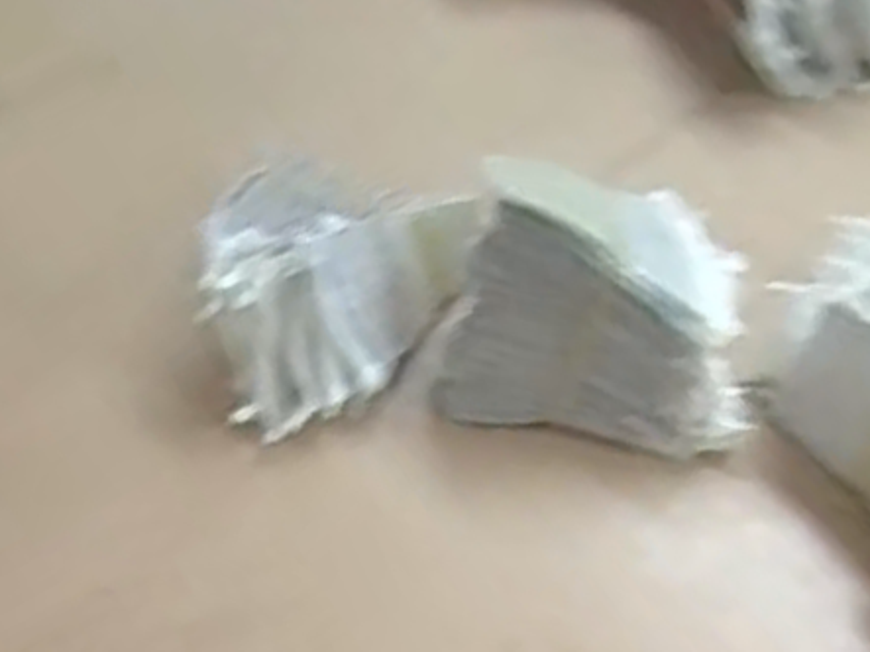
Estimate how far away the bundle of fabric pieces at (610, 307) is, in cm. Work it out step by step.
Endpoints: (438, 369), (751, 421)
True span: about 11.4 cm
Apparent span = sqrt((751 - 438)^2 + (421 - 369)^2) = 317 px
Focal length: about 1480 px
Distance = focal length * true span / apparent span = 1480 * 11.4 / 317 = 53.2 cm
